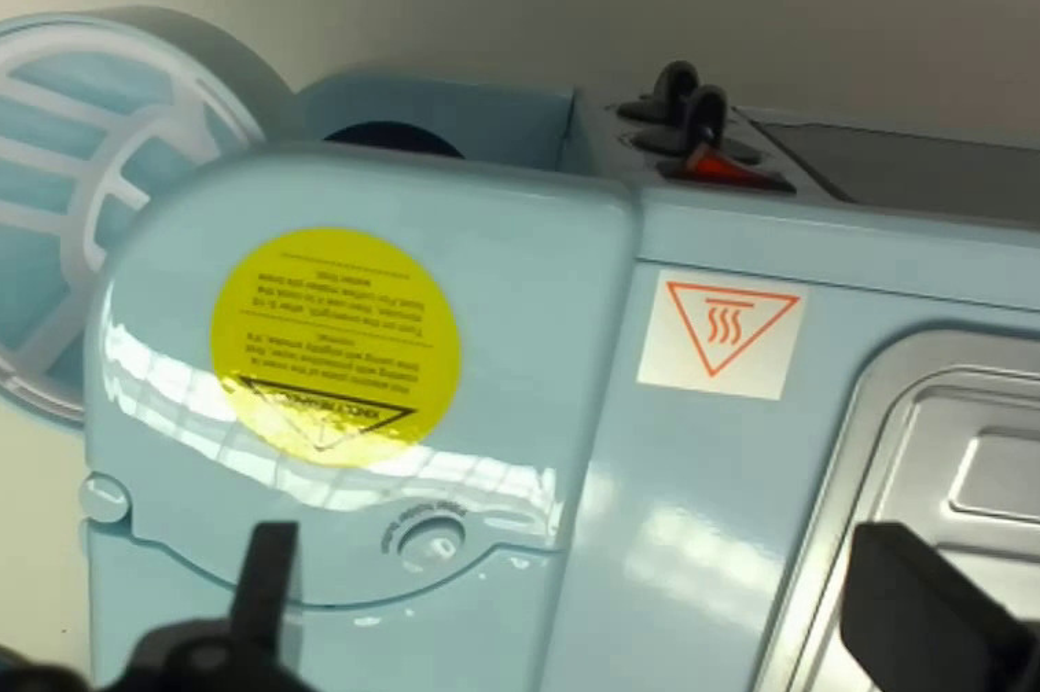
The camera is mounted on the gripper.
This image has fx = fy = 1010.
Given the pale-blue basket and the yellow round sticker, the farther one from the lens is the pale-blue basket.
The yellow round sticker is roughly 65 mm across.
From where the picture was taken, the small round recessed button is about 278 mm away.
